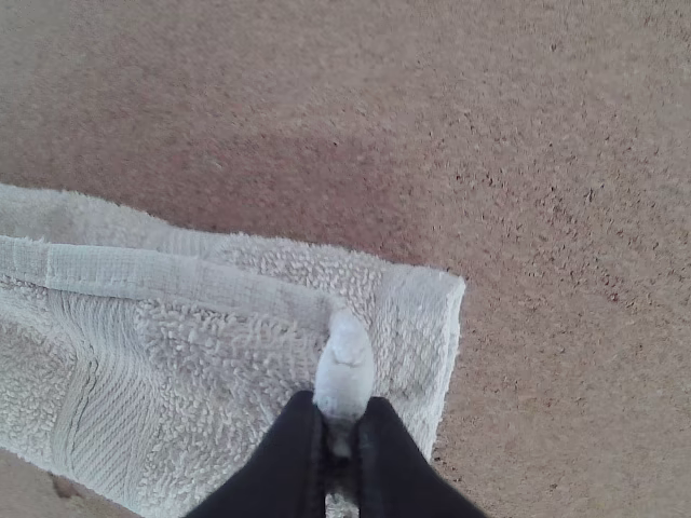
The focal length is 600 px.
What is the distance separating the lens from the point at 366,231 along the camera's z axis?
16.8cm

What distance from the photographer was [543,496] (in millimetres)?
158

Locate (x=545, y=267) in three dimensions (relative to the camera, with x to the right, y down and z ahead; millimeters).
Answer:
(53, -1, 158)

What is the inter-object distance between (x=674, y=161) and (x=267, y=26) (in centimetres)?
13.4

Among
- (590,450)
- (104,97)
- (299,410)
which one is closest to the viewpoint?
(299,410)

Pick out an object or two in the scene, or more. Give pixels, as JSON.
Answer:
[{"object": "towel", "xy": [206, 357]}]

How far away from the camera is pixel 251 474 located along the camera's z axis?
6.2 cm

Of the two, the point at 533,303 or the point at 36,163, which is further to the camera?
the point at 36,163

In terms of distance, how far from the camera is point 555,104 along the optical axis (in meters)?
0.157

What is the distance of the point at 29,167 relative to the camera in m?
0.196

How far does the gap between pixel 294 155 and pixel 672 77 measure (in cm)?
12.1

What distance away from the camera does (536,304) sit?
0.519 feet

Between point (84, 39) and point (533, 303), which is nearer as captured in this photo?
point (533, 303)

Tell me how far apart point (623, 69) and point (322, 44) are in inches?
3.69

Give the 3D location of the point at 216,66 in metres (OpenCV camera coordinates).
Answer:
(-0.045, -0.067, 0.179)

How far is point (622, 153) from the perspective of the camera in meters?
0.153

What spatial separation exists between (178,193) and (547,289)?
0.116 metres

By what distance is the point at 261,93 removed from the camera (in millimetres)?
176
